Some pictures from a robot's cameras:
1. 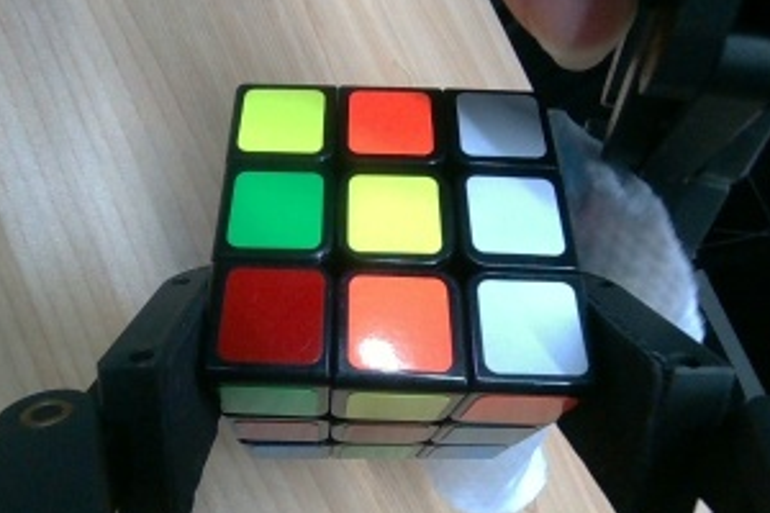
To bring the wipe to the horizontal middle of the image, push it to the left.
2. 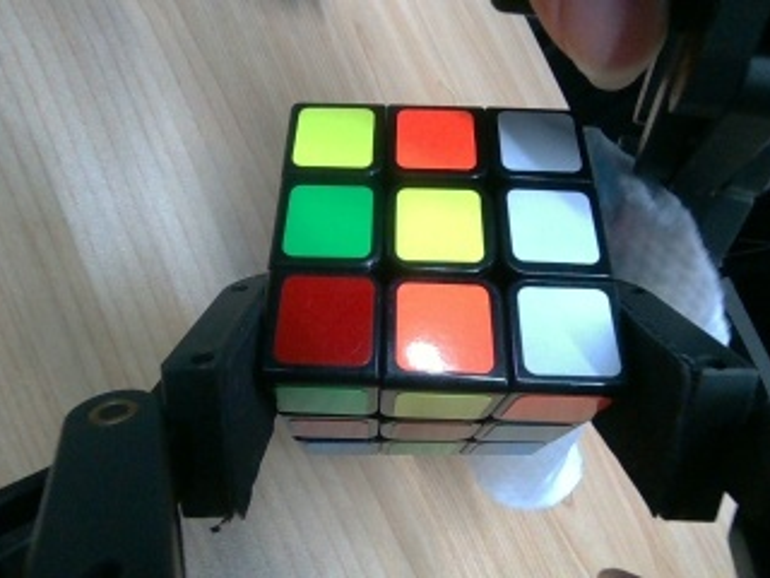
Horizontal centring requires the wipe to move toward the left.
